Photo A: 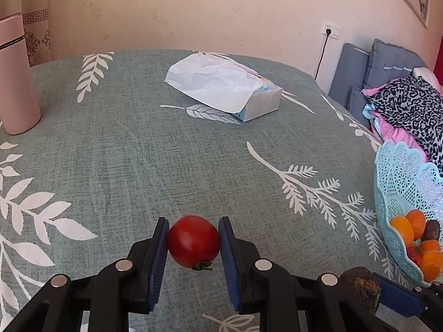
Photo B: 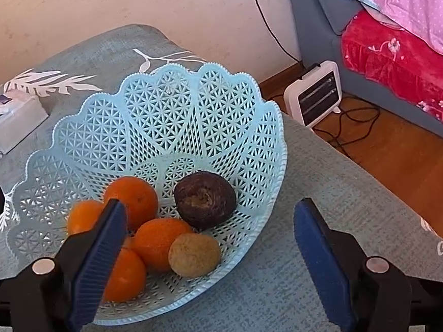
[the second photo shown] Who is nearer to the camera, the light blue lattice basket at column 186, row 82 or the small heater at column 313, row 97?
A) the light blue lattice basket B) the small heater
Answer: A)
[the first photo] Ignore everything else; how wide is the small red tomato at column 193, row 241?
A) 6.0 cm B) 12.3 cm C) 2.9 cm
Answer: C)
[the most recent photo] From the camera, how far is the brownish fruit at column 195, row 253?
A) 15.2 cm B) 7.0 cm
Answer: A)
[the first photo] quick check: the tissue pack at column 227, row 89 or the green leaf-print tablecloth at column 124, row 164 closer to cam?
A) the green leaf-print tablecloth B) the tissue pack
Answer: A)
